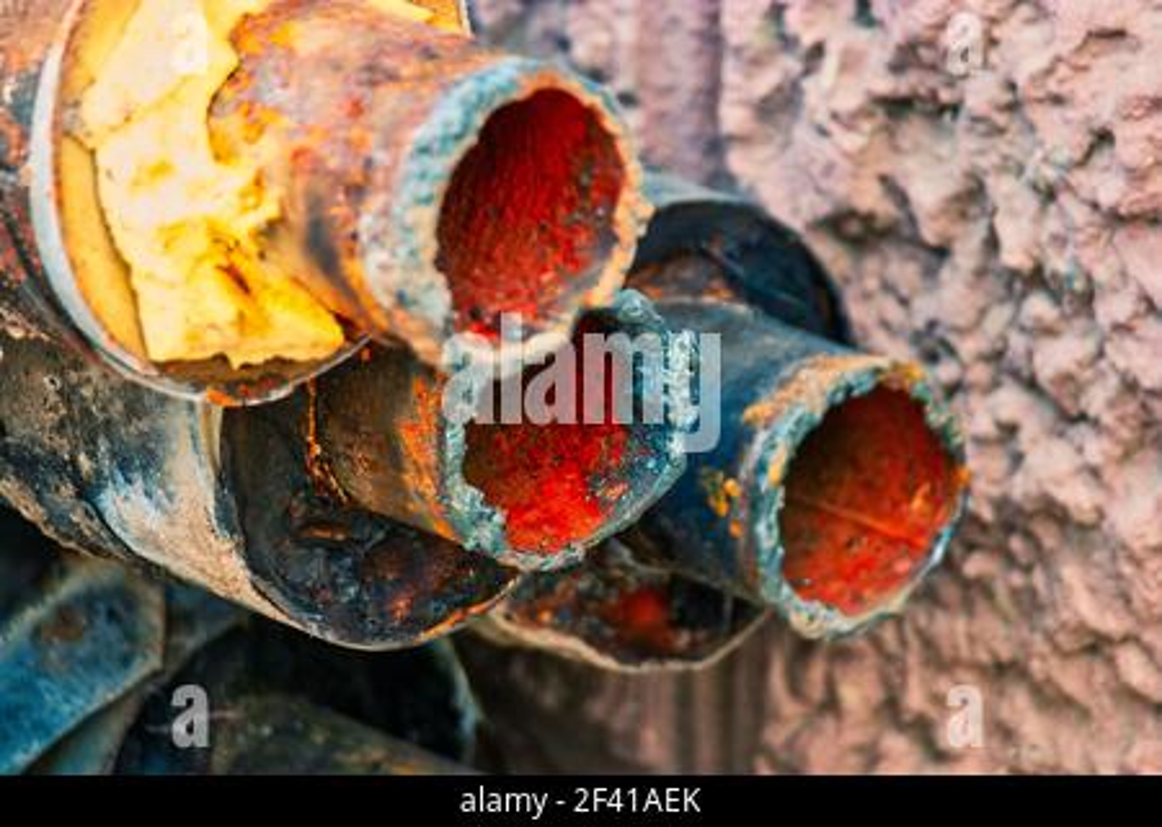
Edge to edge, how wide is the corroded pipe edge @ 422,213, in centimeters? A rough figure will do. 8
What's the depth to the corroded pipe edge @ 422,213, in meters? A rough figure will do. 0.65
